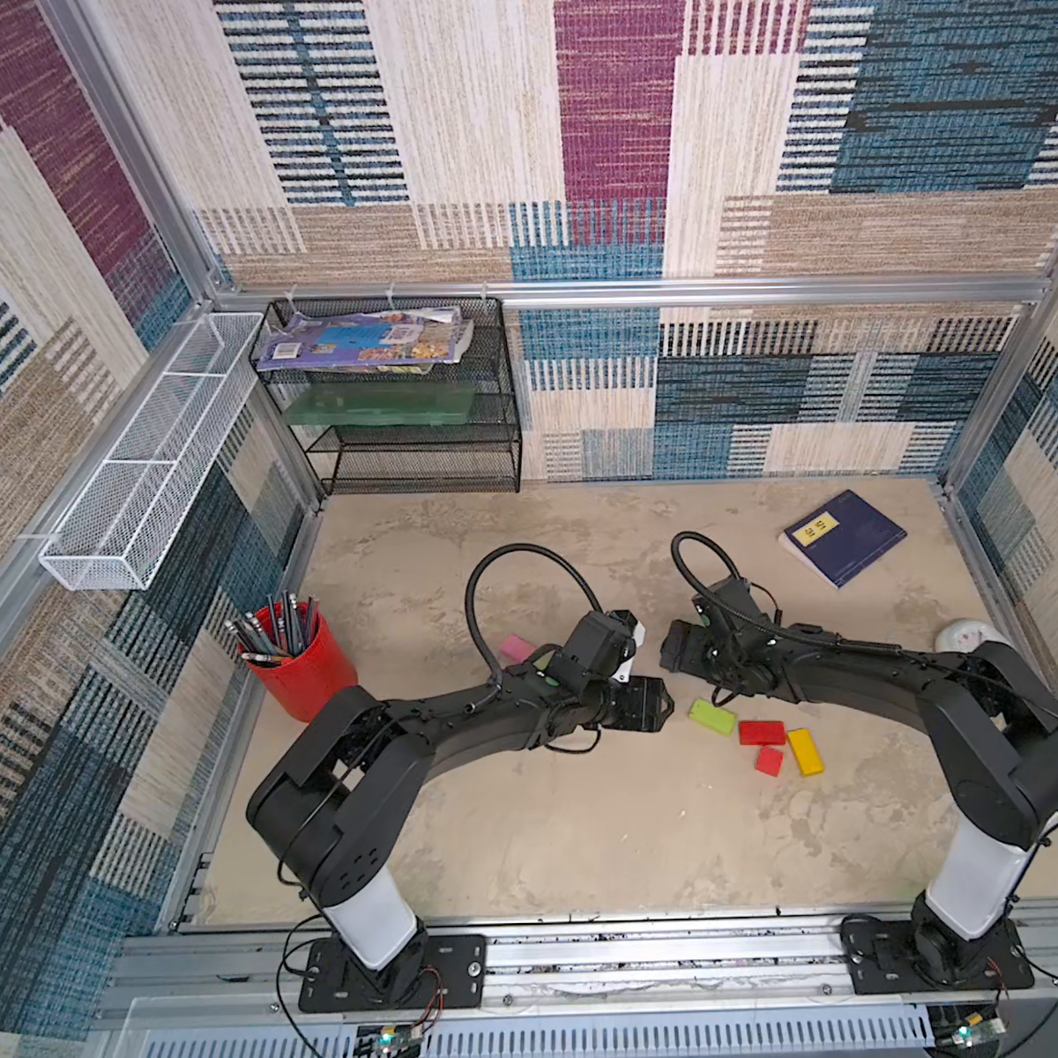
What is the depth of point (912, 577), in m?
1.102
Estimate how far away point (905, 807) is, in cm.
86.5
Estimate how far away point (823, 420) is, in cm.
118.8
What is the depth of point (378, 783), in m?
0.467
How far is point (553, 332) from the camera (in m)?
1.035
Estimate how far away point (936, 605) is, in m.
1.068
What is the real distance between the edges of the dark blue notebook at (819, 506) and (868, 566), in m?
0.132
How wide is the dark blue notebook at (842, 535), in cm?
17.3
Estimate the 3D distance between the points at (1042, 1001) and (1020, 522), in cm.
67.4
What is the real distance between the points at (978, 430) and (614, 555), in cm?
67.6
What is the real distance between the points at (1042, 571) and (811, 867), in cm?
59.0
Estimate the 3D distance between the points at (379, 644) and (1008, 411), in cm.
108.8
